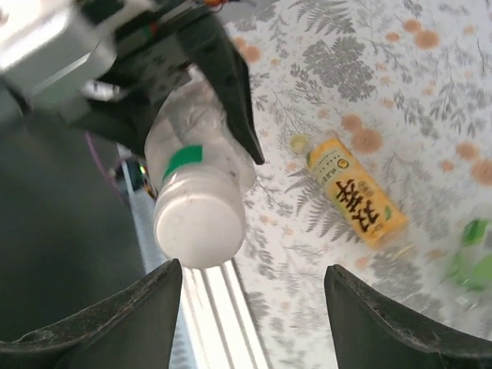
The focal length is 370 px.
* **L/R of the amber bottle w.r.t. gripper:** right
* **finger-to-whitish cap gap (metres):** 0.029
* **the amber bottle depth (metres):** 0.476
